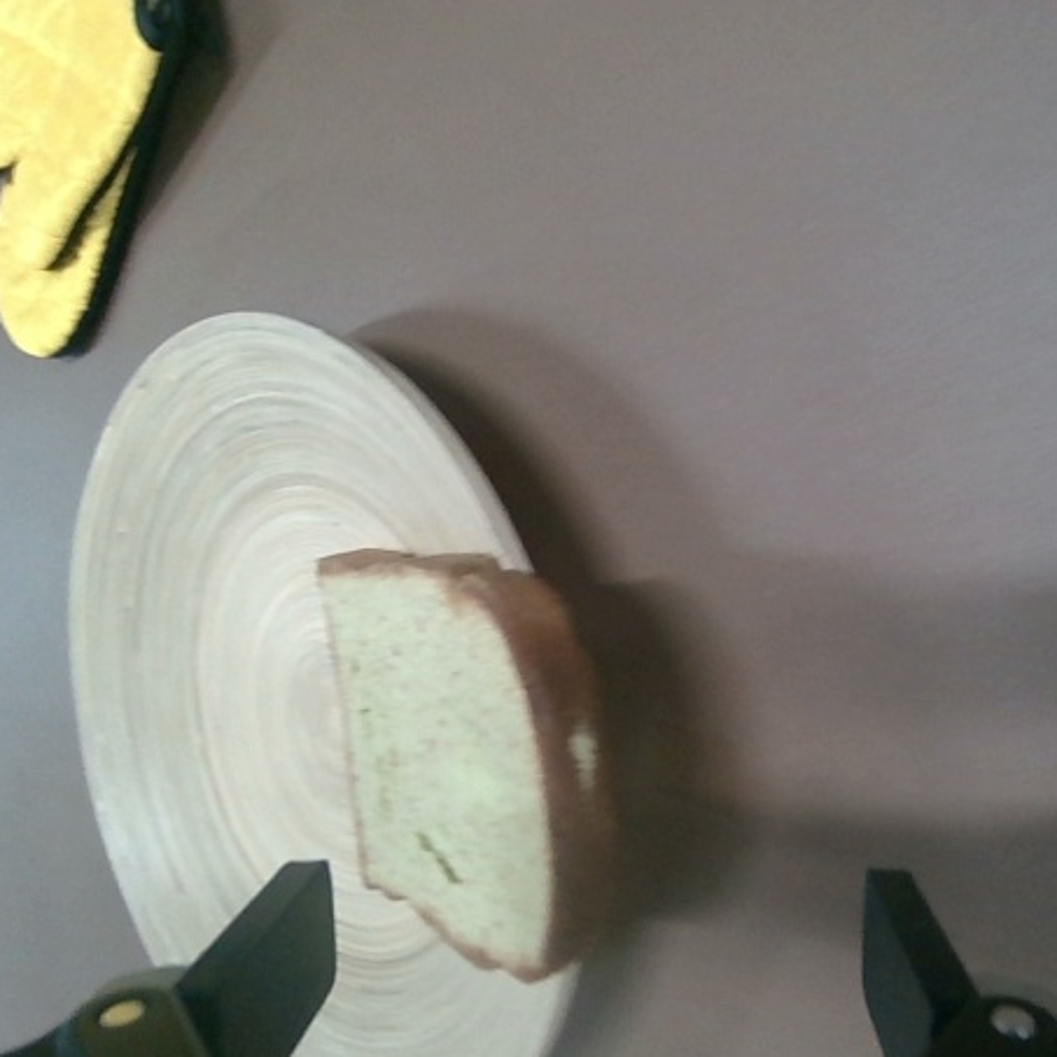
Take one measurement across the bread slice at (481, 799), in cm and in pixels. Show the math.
Real size ≈ 10.7 cm
Edge pixels: (446, 557), (507, 970)
Size in pixels = √((507 - 446)² + (970 - 557)²) = 417 px
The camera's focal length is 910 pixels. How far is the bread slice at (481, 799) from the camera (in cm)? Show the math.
Depth = focal length · real size / size in pixels = 910 · 10.7 / 417 = 23.4 cm
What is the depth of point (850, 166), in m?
0.218
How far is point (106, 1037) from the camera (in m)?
0.101
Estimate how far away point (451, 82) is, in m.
0.294
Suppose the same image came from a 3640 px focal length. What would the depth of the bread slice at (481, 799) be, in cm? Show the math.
Depth = focal length · real size / size in pixels = 3640 · 10.7 / 417 = 93.4 cm
